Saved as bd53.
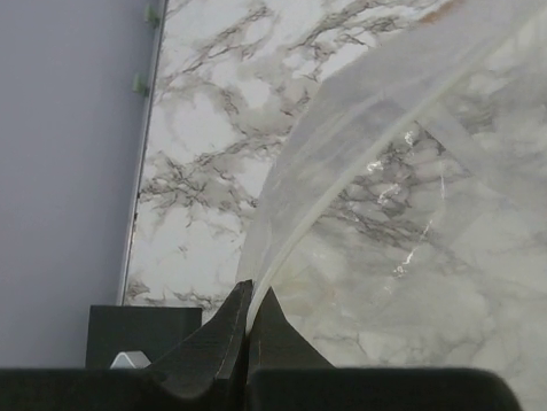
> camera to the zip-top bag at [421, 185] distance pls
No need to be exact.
Approximately 35 cm.
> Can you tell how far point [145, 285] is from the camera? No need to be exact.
I'd say 51 cm.
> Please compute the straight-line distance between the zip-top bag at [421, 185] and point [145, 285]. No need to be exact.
Best guess: 33 cm.
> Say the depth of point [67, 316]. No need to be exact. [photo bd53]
53 cm from the camera.
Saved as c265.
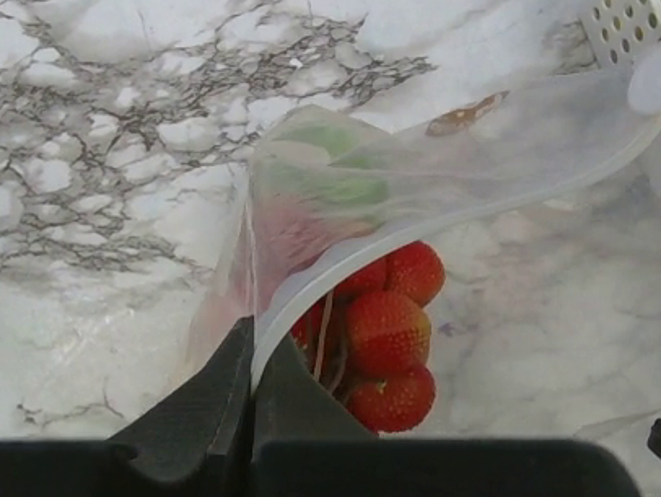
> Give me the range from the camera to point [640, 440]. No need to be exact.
Roughly 40 cm from the viewpoint.
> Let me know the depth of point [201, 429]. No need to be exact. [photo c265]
That's 8 cm.
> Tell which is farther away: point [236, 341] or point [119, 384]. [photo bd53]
Point [236, 341], by depth.
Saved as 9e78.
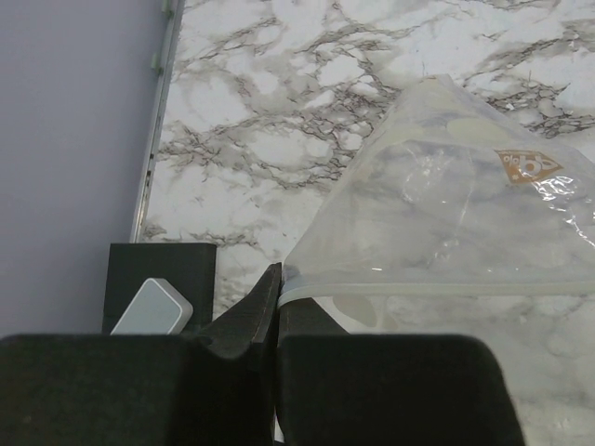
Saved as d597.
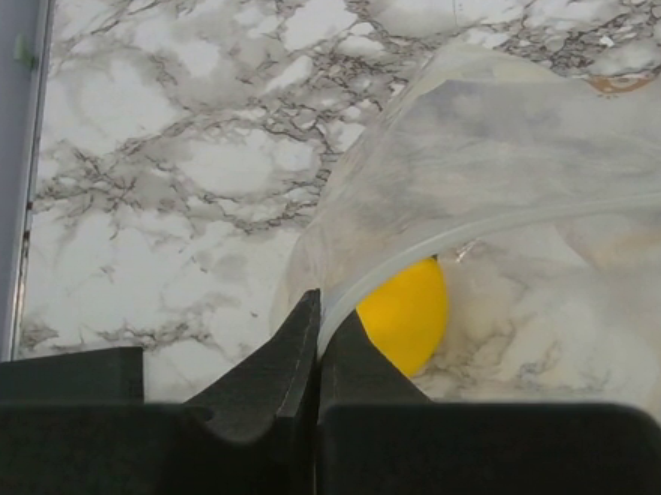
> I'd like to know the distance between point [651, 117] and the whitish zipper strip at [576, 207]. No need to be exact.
Close to 7 cm.
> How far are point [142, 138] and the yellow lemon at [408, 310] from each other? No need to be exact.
Around 28 cm, point to point.
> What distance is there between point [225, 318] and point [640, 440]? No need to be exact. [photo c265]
About 27 cm.
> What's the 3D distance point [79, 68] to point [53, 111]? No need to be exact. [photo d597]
About 5 cm, straight-line.
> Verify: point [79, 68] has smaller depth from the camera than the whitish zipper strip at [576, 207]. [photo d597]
No.
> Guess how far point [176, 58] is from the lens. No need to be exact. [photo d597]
Maybe 48 cm.
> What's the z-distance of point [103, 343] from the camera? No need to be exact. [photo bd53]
I'd say 49 cm.
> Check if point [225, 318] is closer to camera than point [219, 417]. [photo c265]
No.
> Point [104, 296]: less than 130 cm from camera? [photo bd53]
Yes.
